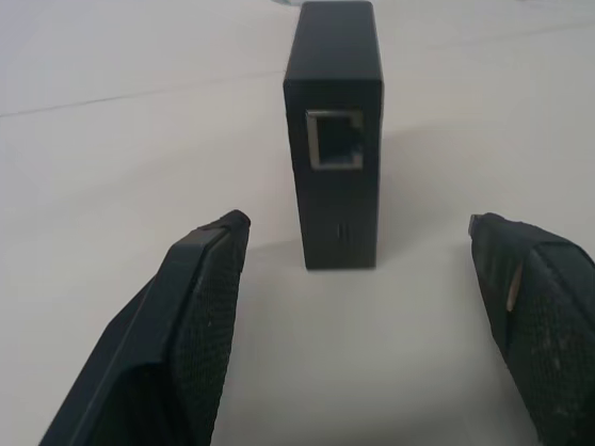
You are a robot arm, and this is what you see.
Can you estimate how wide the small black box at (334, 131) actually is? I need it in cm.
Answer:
About 1.9 cm, judging by the image.
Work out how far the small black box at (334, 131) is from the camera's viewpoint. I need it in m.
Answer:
0.087 m or so.
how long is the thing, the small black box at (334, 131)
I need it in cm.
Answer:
around 6.9 cm
